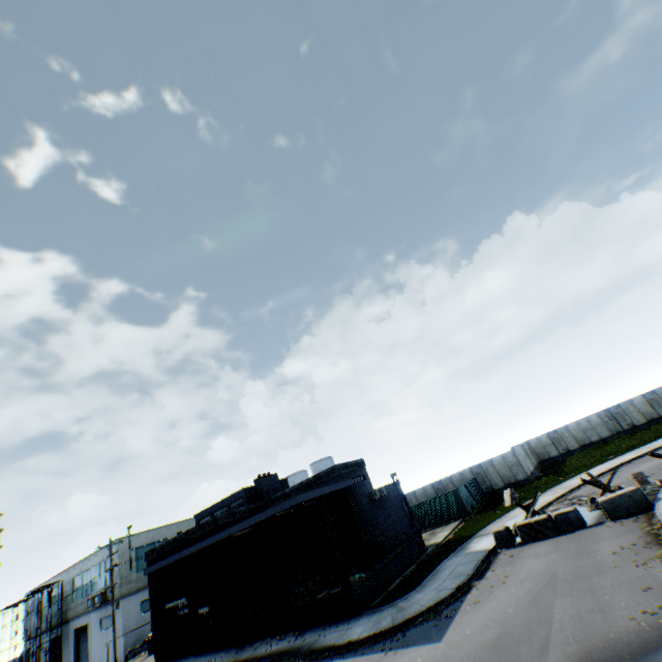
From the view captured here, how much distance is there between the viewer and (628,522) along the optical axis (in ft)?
46.0

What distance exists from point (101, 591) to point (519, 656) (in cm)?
3989

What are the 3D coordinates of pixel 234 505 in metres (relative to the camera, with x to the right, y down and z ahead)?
(-7.83, 14.11, 26.80)

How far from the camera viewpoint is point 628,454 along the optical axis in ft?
89.0

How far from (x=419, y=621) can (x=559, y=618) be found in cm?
572

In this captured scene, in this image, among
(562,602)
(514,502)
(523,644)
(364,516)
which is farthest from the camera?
(364,516)

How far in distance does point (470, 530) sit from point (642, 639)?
1874cm

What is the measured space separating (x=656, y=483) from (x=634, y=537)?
23.2 feet

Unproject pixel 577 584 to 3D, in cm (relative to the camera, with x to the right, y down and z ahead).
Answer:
(803, 827, 1077)

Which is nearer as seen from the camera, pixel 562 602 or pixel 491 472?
pixel 562 602

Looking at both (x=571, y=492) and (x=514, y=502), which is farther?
(x=571, y=492)

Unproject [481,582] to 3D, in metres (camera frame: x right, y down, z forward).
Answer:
(6.48, 10.84, 14.24)

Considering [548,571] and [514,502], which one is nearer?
[548,571]

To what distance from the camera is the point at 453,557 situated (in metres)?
19.0

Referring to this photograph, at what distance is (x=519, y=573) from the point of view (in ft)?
44.4

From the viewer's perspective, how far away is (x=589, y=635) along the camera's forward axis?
26.9ft

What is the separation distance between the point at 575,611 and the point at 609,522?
788 centimetres

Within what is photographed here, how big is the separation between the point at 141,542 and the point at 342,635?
30.6 metres

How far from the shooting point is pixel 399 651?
11.4 metres

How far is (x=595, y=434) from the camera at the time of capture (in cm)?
4016

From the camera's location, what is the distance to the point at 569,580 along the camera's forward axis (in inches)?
444

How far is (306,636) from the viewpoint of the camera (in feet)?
52.7

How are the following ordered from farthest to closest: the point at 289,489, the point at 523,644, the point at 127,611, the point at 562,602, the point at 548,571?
the point at 127,611
the point at 289,489
the point at 548,571
the point at 562,602
the point at 523,644
